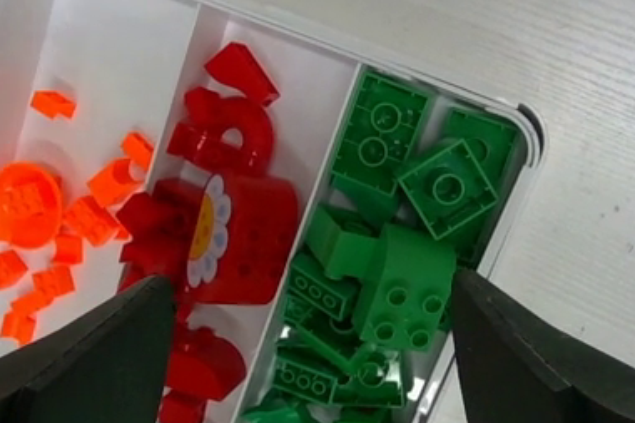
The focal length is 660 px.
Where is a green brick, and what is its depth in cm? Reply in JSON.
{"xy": [448, 188], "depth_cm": 27.8}
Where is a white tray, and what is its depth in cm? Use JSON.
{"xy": [81, 22], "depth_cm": 35.0}
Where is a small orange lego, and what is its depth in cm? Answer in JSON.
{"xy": [50, 104], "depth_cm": 34.6}
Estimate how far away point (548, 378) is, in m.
0.085
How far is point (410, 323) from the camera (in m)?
0.275
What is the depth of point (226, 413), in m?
0.356
